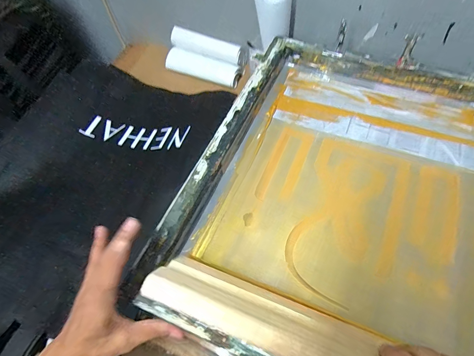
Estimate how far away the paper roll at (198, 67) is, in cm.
96.6
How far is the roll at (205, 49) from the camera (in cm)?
95.9
